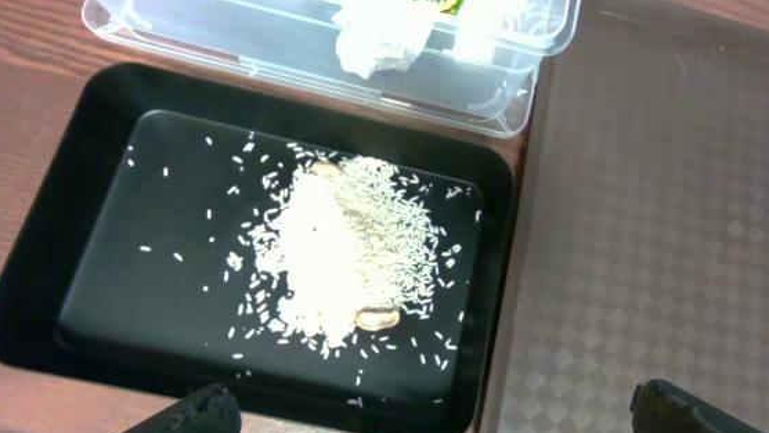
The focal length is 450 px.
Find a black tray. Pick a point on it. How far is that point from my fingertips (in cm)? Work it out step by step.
Where the fingertips would meet: pixel (427, 407), depth ~ 9.5 cm
Black tray: pixel (126, 331), depth ~ 27.8 cm
Ahead = object depth - fingertip depth = 27.8 - 9.5 = 18.3 cm
Right of the fingertips ~ -19.0 cm
Down from the fingertips ~ 1.8 cm
Total distance = sqrt(ahead**2 + right**2 + down**2) = sqrt(18.3**2 + (-19.0)**2 + 1.8**2) = 26.4 cm
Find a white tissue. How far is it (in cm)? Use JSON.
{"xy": [383, 24], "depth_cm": 25.3}
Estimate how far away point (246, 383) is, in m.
0.280
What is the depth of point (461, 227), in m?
0.320
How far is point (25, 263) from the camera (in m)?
0.249
